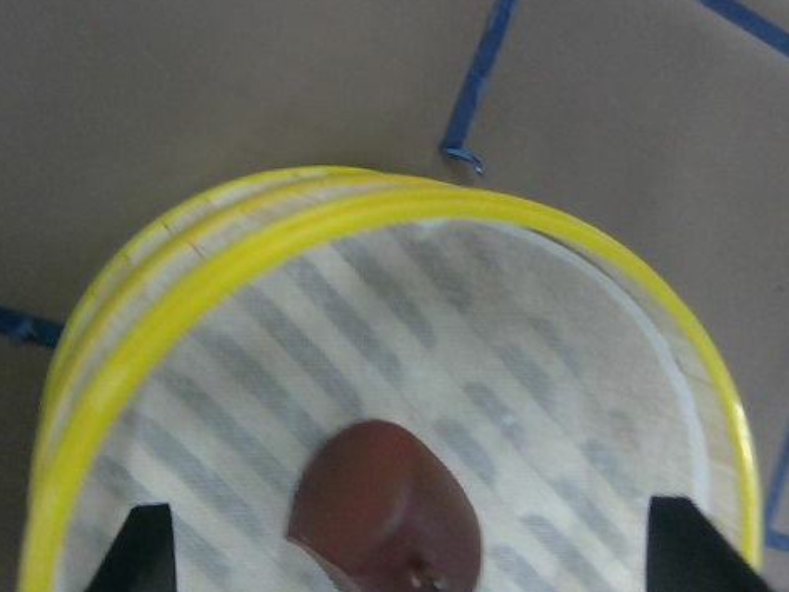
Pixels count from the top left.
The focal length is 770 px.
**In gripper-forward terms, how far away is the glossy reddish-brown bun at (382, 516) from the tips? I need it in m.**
about 0.054 m

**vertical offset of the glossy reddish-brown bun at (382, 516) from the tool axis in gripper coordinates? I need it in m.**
0.025 m down

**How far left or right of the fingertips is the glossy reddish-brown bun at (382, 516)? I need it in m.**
0.002 m left

